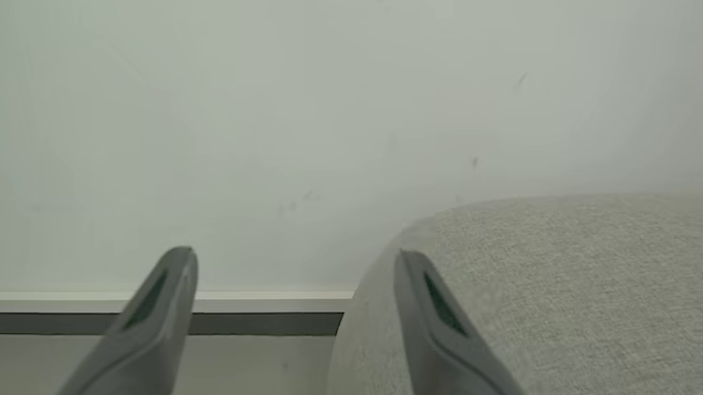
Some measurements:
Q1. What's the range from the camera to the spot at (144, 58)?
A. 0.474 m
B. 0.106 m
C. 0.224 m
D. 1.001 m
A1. A

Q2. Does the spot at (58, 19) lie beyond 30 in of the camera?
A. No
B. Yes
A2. A

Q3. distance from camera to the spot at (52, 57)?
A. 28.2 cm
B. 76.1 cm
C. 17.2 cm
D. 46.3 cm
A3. D

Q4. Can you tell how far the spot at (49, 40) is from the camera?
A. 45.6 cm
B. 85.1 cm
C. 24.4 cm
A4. A

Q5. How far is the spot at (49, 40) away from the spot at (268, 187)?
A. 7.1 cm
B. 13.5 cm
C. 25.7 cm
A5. C

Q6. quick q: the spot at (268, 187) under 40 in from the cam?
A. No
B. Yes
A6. B

